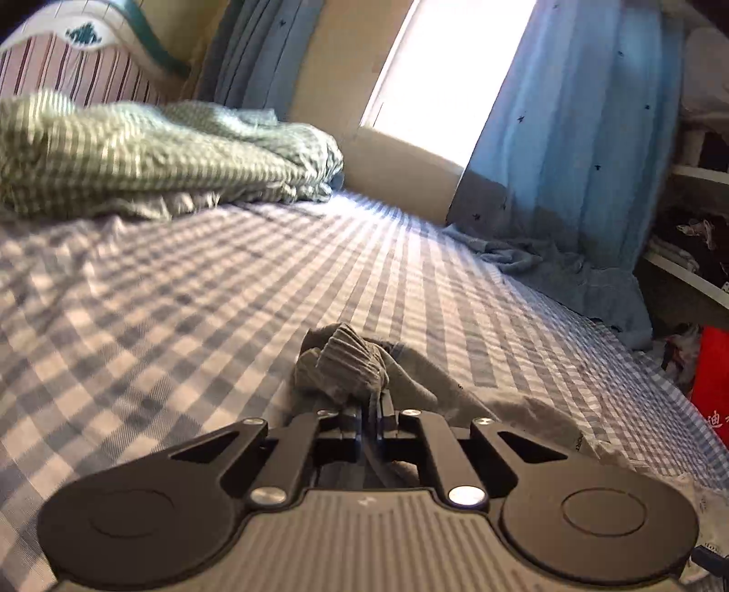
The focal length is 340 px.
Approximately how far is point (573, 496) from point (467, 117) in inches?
60.95

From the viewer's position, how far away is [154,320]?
24.9cm

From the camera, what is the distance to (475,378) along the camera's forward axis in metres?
0.371

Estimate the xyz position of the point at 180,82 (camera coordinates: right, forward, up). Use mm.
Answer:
(-863, 1093, 1067)

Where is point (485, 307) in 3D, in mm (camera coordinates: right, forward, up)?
(223, 619, 16)

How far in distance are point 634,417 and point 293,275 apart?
2.022 feet

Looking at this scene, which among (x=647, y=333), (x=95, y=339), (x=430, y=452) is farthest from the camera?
(x=647, y=333)

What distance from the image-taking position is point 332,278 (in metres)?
0.476

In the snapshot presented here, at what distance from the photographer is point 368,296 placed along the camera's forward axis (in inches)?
18.16

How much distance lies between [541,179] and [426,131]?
0.542 metres

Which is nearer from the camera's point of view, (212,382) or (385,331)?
(212,382)

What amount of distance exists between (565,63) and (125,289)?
1.710m

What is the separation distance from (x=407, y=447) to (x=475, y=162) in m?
1.401

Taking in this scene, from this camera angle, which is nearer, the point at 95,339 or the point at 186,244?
the point at 95,339

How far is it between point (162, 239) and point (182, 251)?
1.48 inches

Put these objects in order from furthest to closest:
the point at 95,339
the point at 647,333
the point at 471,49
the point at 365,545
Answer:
the point at 471,49 > the point at 647,333 > the point at 95,339 > the point at 365,545

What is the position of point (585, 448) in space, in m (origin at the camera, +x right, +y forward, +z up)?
(0.199, 0.246, -0.122)

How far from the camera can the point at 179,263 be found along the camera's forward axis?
0.346 metres

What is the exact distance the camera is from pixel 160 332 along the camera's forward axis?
241mm

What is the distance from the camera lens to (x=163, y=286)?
298 mm

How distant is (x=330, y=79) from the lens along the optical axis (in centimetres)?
118.7

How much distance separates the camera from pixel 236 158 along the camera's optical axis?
580 millimetres

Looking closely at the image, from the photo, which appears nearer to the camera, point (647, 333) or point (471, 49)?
point (647, 333)
